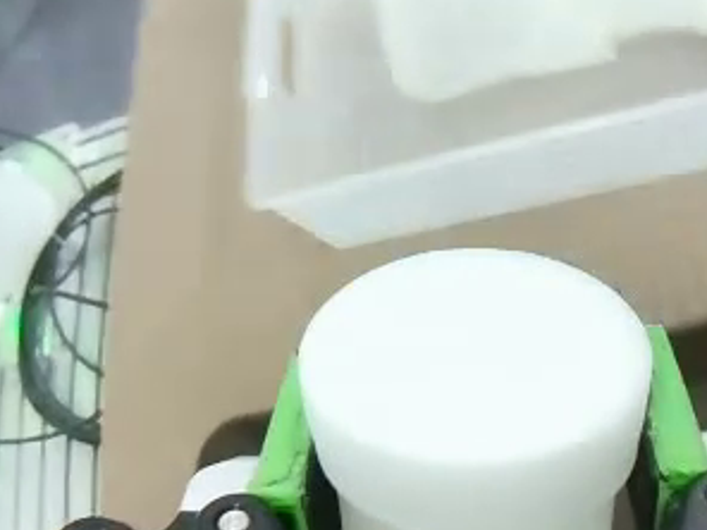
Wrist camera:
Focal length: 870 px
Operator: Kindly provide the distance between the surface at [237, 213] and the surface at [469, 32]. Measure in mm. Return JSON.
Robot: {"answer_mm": 182}
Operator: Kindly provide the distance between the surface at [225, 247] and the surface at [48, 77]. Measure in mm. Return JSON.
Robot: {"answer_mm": 1889}
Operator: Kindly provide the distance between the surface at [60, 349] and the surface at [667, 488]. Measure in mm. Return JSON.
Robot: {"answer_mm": 668}
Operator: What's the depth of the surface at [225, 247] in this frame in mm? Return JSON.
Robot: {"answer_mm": 491}
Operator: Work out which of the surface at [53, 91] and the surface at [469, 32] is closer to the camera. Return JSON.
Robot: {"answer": "surface at [469, 32]"}
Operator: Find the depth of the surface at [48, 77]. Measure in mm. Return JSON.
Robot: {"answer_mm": 2164}
